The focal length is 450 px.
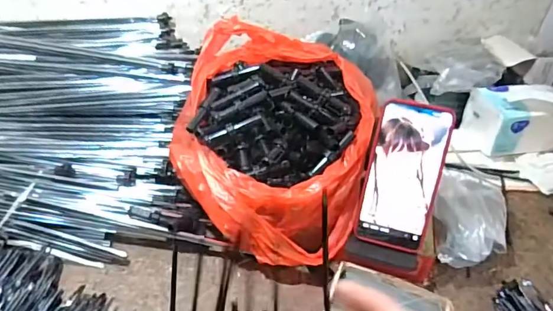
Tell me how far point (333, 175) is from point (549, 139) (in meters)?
0.439

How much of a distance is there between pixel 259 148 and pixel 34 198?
0.284 metres

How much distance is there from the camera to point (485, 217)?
1.806ft

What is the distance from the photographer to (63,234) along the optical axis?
544mm

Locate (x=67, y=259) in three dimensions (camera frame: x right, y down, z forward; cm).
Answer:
(-24.9, 12.4, 53.1)

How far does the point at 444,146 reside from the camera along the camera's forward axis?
1.570 feet

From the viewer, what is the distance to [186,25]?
0.766 metres

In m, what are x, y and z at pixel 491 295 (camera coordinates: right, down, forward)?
(0.258, 0.167, 0.533)

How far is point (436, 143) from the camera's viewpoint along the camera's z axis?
48.3 cm

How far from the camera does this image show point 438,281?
0.554 metres

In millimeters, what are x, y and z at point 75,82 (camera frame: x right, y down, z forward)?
(-308, -112, 685)

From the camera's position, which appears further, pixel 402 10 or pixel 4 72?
pixel 402 10

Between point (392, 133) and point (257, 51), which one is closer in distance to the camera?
point (392, 133)

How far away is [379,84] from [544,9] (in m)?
0.382

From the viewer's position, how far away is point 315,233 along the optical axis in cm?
51.3

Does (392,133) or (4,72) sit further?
(4,72)

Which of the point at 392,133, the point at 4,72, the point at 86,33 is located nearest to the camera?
the point at 392,133

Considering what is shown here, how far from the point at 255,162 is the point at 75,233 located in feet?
0.788

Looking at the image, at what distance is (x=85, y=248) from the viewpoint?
0.543 metres

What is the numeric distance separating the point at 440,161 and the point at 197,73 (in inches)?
12.87

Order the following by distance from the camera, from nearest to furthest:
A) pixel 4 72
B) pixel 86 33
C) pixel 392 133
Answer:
pixel 392 133 → pixel 4 72 → pixel 86 33

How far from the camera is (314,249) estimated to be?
518 mm

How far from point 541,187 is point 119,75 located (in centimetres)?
67.7
